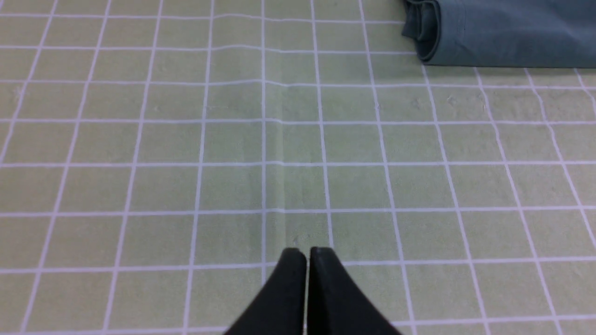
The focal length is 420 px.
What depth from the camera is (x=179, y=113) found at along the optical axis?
33.4 cm

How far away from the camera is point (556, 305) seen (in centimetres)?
28.0

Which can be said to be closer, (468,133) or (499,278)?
(499,278)

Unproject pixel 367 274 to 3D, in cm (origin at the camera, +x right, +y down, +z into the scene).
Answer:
(4.5, 6.8, 28.2)

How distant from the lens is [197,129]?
0.328 m

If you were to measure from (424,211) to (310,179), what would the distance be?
87 millimetres

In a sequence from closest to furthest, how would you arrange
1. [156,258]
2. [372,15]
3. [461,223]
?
[156,258] → [461,223] → [372,15]

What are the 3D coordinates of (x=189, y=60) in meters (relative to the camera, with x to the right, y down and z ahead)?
(-0.095, -0.097, 0.362)

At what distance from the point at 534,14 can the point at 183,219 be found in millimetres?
327

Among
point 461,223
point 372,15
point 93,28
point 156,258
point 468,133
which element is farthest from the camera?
point 372,15

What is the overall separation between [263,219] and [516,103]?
0.239 metres

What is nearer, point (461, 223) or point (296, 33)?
point (461, 223)

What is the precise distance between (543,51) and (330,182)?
0.221 meters

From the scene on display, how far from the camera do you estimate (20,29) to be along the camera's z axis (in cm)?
36.7

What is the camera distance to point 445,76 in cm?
37.1

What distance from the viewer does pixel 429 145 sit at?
33.5 centimetres

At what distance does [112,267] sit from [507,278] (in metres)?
0.262

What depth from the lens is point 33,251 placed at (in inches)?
10.83

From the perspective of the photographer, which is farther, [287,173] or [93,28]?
[93,28]

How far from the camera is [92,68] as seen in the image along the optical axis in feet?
1.151

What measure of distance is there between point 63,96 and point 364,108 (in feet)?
0.793

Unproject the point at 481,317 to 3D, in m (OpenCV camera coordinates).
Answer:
(0.117, 0.094, 0.273)

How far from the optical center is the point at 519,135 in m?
0.345
